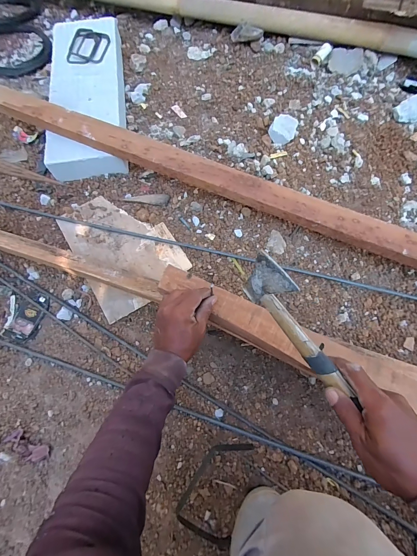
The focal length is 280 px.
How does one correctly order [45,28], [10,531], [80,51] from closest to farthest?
[10,531] < [80,51] < [45,28]

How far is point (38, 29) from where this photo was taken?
0.97 metres

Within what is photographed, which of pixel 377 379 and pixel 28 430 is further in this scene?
pixel 28 430

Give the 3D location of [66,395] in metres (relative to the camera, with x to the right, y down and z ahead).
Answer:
(-0.300, 0.248, 0.583)

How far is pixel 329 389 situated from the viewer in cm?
32.3

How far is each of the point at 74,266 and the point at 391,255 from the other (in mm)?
681

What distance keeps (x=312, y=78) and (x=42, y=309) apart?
1002 millimetres

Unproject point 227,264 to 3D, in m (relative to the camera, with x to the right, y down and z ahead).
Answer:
(0.045, -0.031, 0.666)

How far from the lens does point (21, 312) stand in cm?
65.1

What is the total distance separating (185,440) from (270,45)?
45.88 inches

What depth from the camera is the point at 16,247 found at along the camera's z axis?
626 millimetres

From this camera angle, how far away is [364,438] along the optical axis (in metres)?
0.28

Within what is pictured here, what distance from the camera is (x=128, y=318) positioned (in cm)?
63.8

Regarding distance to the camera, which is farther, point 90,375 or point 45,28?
point 45,28

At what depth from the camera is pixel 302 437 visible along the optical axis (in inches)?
21.01

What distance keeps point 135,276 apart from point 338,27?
3.152ft

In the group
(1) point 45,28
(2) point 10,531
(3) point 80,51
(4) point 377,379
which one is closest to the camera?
(4) point 377,379

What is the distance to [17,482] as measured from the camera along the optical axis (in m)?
0.53

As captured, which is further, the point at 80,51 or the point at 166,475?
the point at 80,51

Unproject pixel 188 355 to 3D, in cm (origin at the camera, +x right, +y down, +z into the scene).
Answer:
(-3.1, 12.0, 42.3)

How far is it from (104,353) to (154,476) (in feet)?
0.86

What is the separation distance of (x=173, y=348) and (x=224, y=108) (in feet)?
2.43

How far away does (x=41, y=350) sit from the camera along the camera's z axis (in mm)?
618
